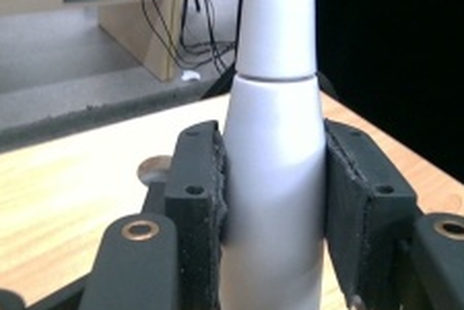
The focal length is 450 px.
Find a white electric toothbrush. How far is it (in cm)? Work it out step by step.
Location: (273, 135)
Edges: (225, 133), (322, 135)
Size in the image = sqrt((322 - 225)^2 + (135 - 133)^2) = 97 px
Physical size: about 2.0 cm
Distance = focal length * physical size / size in the image = 450 * 2.0 / 97 = 9.3 cm
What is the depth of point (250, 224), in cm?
9.4
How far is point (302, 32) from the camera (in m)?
0.091
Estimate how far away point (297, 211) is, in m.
0.093
